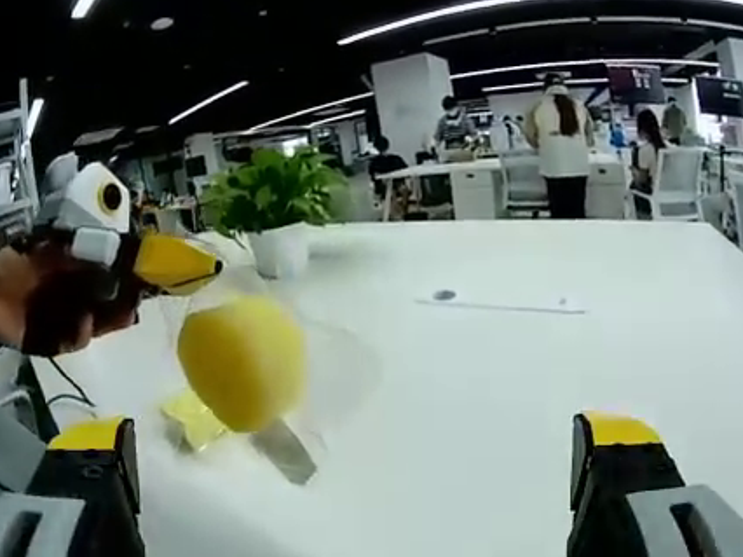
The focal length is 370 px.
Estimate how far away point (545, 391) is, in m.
0.349
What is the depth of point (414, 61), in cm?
493.2
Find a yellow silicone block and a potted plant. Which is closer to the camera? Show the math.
Yellow silicone block: pixel (241, 350), depth ~ 17.1 cm
Potted plant: pixel (265, 201), depth ~ 79.6 cm
Comparison: 17.1 < 79.6
Closer: yellow silicone block
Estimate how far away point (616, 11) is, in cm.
296.7
